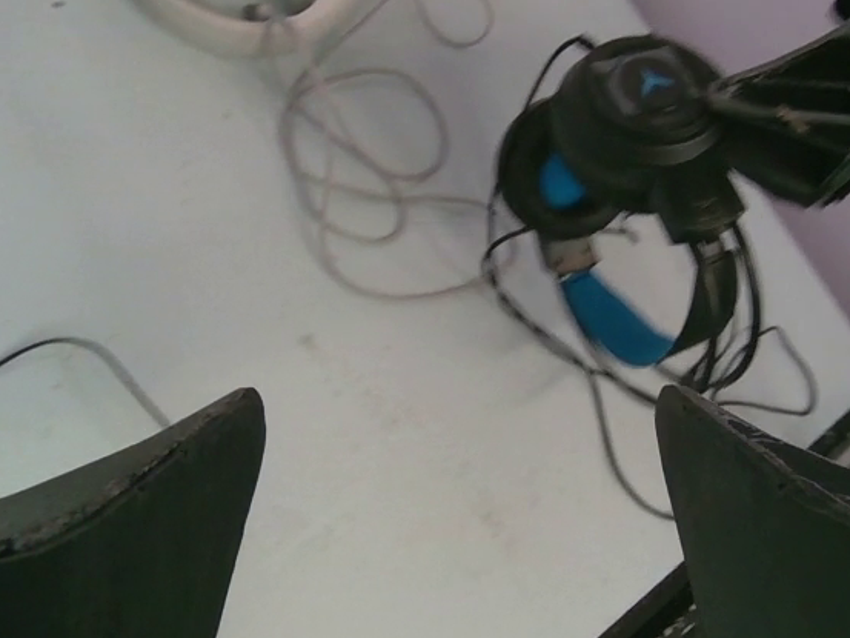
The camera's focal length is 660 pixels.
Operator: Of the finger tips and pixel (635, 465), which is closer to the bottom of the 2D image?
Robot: pixel (635, 465)
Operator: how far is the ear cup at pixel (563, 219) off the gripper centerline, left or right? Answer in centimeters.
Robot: 6.3 right
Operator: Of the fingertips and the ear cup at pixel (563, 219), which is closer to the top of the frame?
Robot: the ear cup at pixel (563, 219)
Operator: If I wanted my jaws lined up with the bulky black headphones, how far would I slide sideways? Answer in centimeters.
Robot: 7.7 right
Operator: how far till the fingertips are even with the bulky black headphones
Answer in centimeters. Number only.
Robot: 21.3
